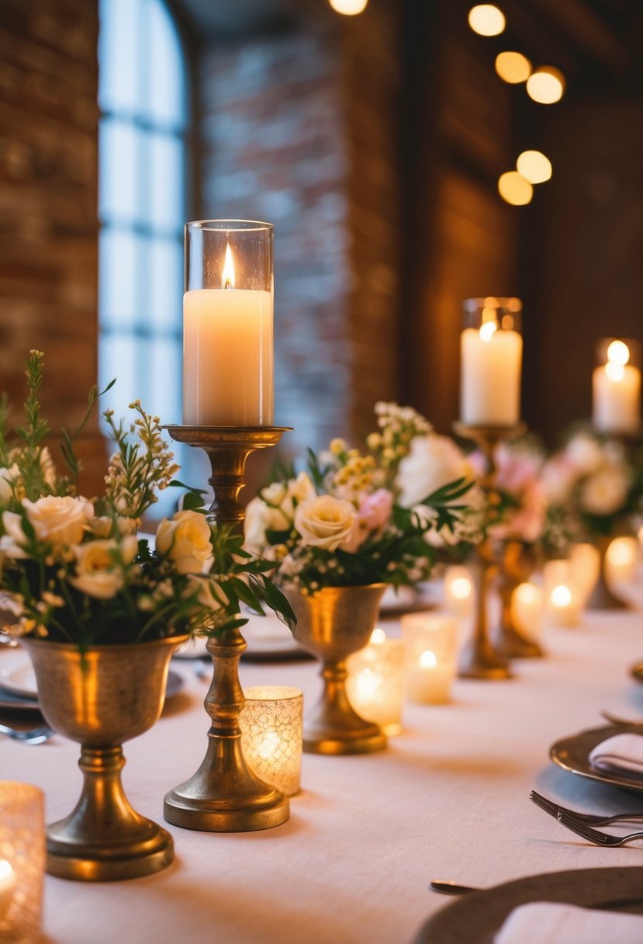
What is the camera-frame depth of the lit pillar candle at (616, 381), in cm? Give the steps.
Edge pixels: (616, 339), (616, 434)
True size across the view ≈ 25.2 cm
Size in the image = 434 − 339 = 95 px
Focal length ≈ 1040 px
Depth = focal length × true size ÷ size in the image = 1040 × 25.2 ÷ 95 = 275.9 cm
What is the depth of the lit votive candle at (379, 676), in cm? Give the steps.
Edge pixels: (382, 630), (382, 731)
True size across the view ≈ 12.5 cm
Size in the image = 731 − 630 = 101 px
Depth = focal length × true size ÷ size in the image = 1040 × 12.5 ÷ 101 = 128.7 cm
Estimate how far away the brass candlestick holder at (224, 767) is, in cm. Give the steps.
Edge pixels: (227, 427), (224, 832)
True size across the view ≈ 37.5 cm
Size in the image = √((227 − 224)² + (832 − 427)²) = 405 px
Depth = focal length × true size ÷ size in the image = 1040 × 37.5 ÷ 405 = 96.3 cm
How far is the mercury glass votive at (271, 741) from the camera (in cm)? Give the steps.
Edge pixels: (289, 686), (289, 797)
True size across the view ≈ 10.8 cm
Size in the image = 797 − 686 = 111 px
Depth = focal length × true size ÷ size in the image = 1040 × 10.8 ÷ 111 = 101.2 cm
